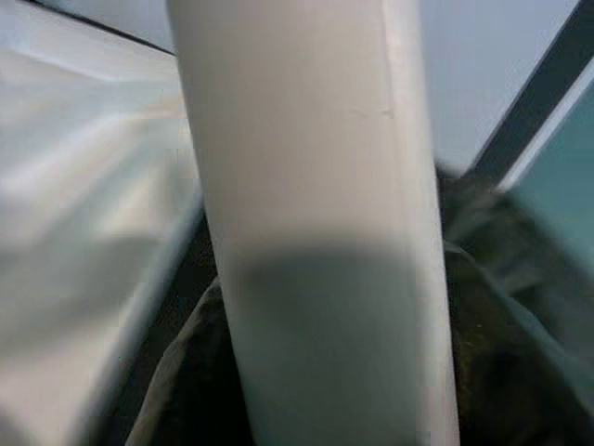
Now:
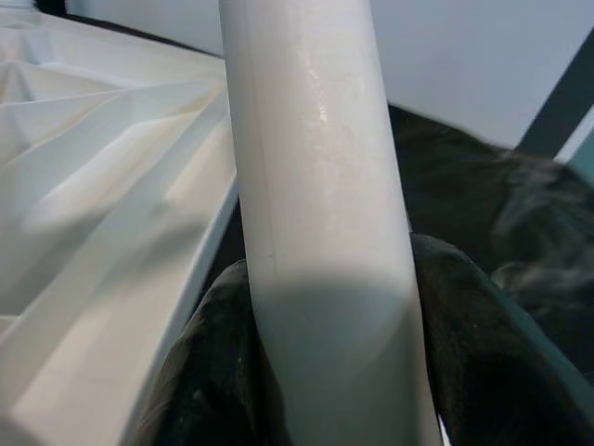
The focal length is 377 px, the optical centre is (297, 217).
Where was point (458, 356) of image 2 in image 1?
on the gripper
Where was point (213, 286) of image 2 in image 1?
on the gripper
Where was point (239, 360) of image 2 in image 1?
on the gripper
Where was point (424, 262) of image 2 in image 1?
on the gripper
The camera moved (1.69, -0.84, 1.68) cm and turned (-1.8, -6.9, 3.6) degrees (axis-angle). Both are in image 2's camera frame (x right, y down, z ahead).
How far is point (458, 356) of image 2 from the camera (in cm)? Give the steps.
Match in image 1: it moves with the camera, so can't triangulate
Depth by eye ~ 5.8 cm
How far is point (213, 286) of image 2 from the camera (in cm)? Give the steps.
Match in image 1: it moves with the camera, so can't triangulate
Depth by eye ~ 7.3 cm
